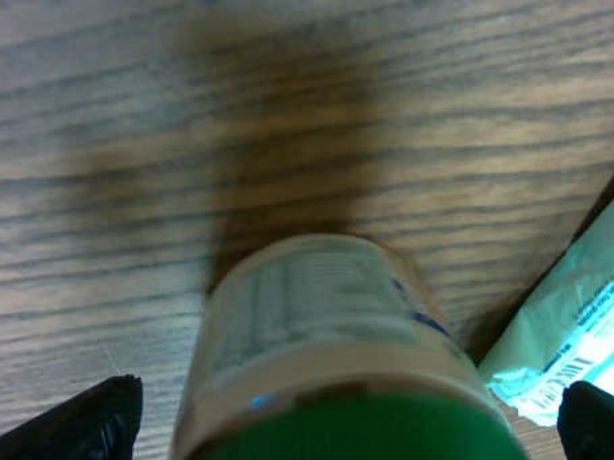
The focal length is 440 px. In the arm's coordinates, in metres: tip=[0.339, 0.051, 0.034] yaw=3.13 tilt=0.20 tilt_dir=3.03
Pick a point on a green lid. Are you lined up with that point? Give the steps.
Green lid: pixel (344, 452)
Going straight down, the gripper lands at: (327, 302)
Offset right in the picture: about -0.006 m (as if seen from straight overhead; perspective puts the point's pixel right of the landing spot)
Offset up in the picture: about 0.022 m (as if seen from straight overhead; perspective puts the point's pixel below the landing spot)
Picture right, in the arm's axes = (cos(yaw), sin(yaw)) = (cos(3.13), sin(3.13)) = (-1.000, 0.012)
Picture up, in the arm's axes = (-sin(yaw), cos(yaw)) = (-0.012, -1.000)
Move = offset right * picture right + offset up * picture up = -0.006 * (-1.000, 0.012) + 0.022 * (-0.012, -1.000) = (0.006, -0.022) m
Target = tip + move = (0.339, 0.051) + (0.006, -0.022) = (0.345, 0.029) m
Length of the move = sqrt(0.006^2 + (-0.022)^2) = 0.023 m
Lined up (within 0.02 m)? 0.023 >= 0.02, so no
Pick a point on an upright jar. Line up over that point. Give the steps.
Upright jar: pixel (316, 336)
Going straight down, the gripper lands at: (327, 302)
Offset right in the picture: about -0.007 m
Offset up in the picture: about 0.023 m (as if seen from straight overhead; perspective puts the point's pixel below the landing spot)
Picture right, in the arm's axes = (cos(yaw), sin(yaw)) = (cos(3.13), sin(3.13)) = (-1.000, 0.012)
Picture up, in the arm's axes = (-sin(yaw), cos(yaw)) = (-0.012, -1.000)
Move = offset right * picture right + offset up * picture up = -0.007 * (-1.000, 0.012) + 0.023 * (-0.012, -1.000) = (0.007, -0.023) m
Target = tip + move = (0.339, 0.051) + (0.007, -0.023) = (0.346, 0.028) m
Length of the move = sqrt(0.007^2 + (-0.023)^2) = 0.024 m
Already lined up (within 0.02 m)? 0.024 >= 0.02, so no
